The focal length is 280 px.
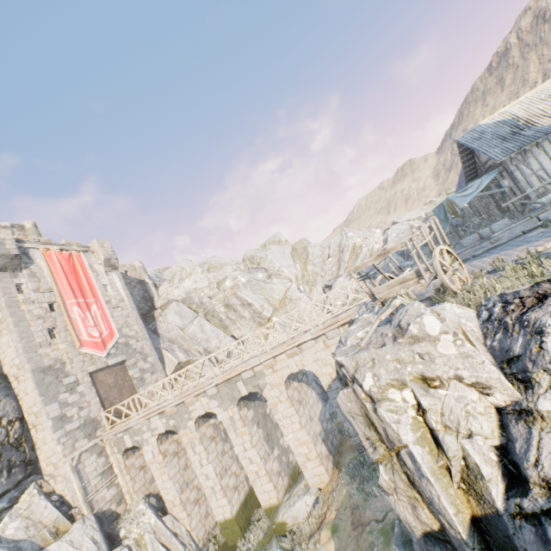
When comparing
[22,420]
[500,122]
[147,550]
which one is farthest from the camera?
[500,122]

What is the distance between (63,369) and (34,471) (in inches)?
220

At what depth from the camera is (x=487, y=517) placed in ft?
9.80

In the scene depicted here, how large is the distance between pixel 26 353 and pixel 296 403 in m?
15.9

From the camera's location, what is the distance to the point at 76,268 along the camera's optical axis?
21578 mm

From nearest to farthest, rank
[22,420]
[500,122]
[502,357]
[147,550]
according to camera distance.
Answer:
[502,357] < [147,550] < [22,420] < [500,122]

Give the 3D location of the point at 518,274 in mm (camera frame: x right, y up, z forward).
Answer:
(4476, 24, 5070)

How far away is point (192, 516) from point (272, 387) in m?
9.75

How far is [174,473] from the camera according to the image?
1636cm

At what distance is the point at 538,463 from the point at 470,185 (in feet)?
62.7

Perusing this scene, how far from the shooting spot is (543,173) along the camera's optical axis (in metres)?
15.7

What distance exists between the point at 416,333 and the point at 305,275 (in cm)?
3154

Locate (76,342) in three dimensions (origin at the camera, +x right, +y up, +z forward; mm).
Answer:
(-13463, -4507, 18609)

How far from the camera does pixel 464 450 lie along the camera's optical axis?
311cm

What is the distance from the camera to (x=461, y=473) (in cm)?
325

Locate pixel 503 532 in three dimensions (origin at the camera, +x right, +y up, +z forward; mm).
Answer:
(2330, -2629, 2818)

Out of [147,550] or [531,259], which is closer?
[531,259]

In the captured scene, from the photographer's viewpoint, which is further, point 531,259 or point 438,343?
point 531,259

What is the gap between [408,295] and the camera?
5.11 metres

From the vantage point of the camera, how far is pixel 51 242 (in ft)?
68.8

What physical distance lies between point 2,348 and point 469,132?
107 feet

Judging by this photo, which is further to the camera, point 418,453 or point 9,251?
point 9,251

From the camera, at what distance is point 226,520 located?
14922 mm
